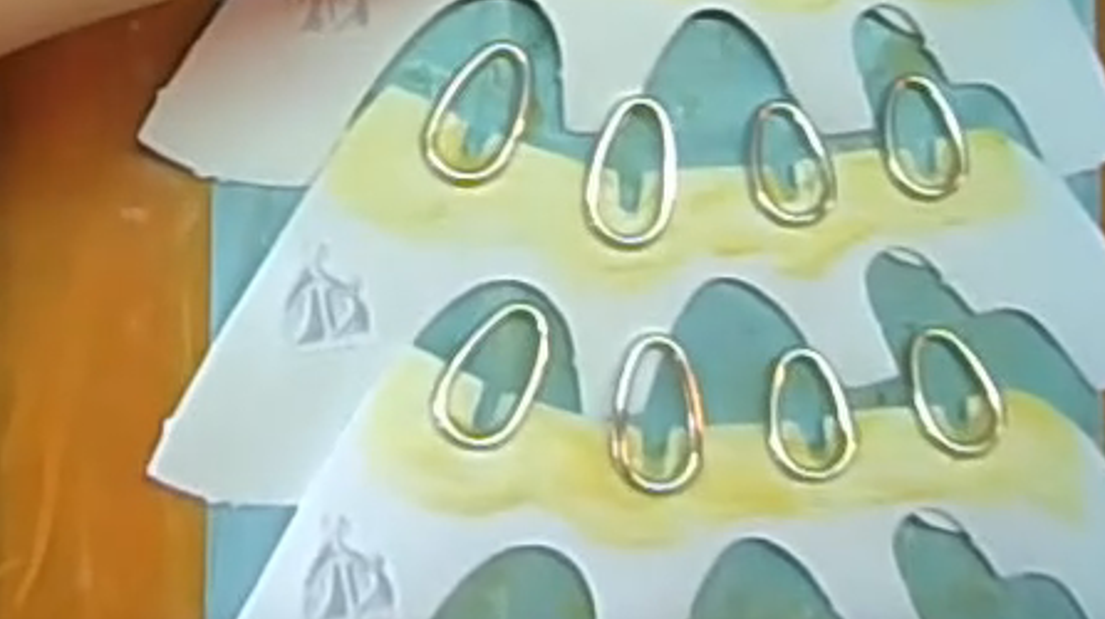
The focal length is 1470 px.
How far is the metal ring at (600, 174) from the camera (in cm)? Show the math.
Edges: (634, 94), (634, 249)
Physical span ≈ 3.5 cm
Apparent span = 249 - 94 = 155 px
Distance = focal length * physical span / apparent span = 1470 * 3.5 / 155 = 33.2 cm
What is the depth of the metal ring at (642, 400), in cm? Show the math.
Edges: (658, 333), (658, 498)
Physical span ≈ 3.6 cm
Apparent span = 498 - 333 = 165 px
Distance = focal length * physical span / apparent span = 1470 * 3.6 / 165 = 32.1 cm
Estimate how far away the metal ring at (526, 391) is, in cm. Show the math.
Edges: (535, 301), (453, 446)
Physical span ≈ 3.7 cm
Apparent span = sqrt((535 - 453)^2 + (446 - 301)^2) = 167 px
Distance = focal length * physical span / apparent span = 1470 * 3.7 / 167 = 32.6 cm
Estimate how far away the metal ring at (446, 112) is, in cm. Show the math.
Edges: (521, 46), (442, 181)
Physical span ≈ 3.5 cm
Apparent span = sqrt((521 - 442)^2 + (181 - 46)^2) = 156 px
Distance = focal length * physical span / apparent span = 1470 * 3.5 / 156 = 33.0 cm
